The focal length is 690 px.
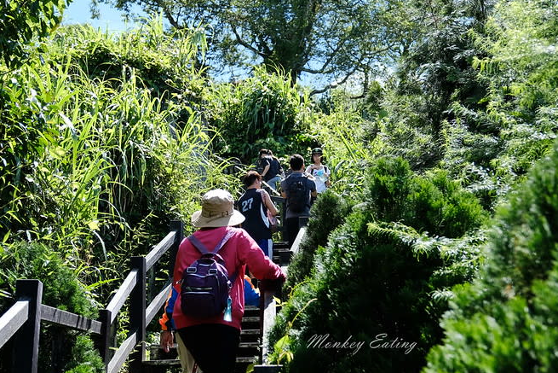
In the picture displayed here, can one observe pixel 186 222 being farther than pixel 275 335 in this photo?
Yes

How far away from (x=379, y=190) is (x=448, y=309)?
92cm

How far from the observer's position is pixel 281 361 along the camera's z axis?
3694mm

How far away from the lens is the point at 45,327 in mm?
5010

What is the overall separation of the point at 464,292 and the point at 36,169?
5175 mm

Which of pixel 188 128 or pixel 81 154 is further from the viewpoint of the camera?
pixel 188 128

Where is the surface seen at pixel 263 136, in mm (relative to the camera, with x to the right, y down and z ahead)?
(-332, -1071, 15071)

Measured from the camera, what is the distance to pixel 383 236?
3.52 m

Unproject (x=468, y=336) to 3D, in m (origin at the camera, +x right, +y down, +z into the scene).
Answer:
(0.43, 0.34, 1.55)

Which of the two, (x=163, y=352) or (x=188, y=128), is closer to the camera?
(x=163, y=352)

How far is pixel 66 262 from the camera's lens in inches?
234

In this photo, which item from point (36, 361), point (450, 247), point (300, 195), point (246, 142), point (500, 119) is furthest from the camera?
point (246, 142)

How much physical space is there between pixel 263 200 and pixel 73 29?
305 inches

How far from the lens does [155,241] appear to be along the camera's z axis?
29.0 ft

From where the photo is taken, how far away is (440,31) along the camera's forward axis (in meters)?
9.63

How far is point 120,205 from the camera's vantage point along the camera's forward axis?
8569 mm

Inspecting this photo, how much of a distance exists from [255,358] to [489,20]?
436 centimetres

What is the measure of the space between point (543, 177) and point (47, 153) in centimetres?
553

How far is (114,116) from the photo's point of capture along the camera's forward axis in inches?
347

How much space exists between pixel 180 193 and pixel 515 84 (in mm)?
5252

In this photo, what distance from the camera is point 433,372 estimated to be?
158cm

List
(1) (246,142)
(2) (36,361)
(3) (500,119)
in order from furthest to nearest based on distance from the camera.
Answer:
(1) (246,142) > (3) (500,119) > (2) (36,361)

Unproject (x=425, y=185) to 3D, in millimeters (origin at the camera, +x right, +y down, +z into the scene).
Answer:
(804, -5, 3800)
